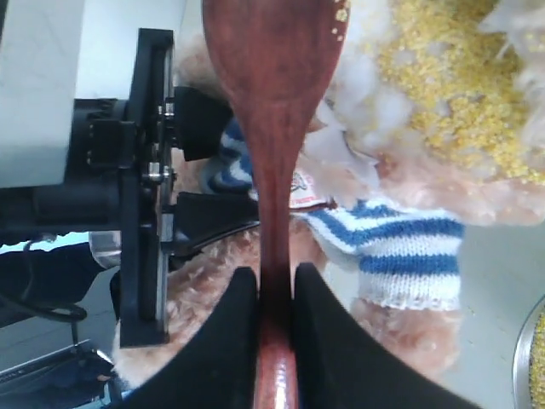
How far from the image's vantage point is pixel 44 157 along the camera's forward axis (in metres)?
0.132

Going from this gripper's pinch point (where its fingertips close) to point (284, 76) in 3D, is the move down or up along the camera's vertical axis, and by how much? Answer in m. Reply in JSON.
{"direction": "up", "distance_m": 0.059}

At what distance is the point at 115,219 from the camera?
0.603ft

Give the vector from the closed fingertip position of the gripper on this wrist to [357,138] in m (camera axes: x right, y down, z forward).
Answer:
(0.032, -0.050, 0.033)

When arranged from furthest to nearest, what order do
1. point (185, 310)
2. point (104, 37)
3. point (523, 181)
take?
1. point (104, 37)
2. point (185, 310)
3. point (523, 181)

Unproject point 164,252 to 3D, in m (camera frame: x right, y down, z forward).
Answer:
(-0.051, 0.031, 0.202)

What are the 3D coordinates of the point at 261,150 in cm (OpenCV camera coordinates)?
(-0.3, -0.9, 10.5)

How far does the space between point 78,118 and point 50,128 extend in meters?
0.055

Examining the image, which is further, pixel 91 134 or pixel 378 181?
pixel 91 134

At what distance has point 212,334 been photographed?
8.2 cm

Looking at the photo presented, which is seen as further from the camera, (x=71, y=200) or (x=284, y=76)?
(x=71, y=200)

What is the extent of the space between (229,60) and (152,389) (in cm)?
7.3

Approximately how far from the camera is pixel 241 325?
85 millimetres

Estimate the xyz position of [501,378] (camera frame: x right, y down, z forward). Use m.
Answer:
(0.158, 0.130, 0.289)

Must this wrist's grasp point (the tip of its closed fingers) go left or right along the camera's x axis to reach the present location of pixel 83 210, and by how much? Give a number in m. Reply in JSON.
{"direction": "left", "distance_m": 0.079}

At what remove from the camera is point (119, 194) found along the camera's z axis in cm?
18.0

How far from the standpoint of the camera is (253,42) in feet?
0.332

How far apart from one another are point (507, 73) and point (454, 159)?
31 millimetres

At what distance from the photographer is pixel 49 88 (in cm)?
12.8

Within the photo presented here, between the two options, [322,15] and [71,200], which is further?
[71,200]

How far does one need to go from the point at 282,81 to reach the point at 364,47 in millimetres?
55

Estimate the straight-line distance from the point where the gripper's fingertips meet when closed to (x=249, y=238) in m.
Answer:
0.112

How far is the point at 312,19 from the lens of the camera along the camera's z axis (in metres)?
0.103

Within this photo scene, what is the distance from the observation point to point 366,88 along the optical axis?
5.79 inches

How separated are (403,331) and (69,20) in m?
0.170

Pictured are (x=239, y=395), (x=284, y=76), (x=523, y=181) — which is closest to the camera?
(x=239, y=395)

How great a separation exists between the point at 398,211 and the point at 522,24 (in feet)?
0.308
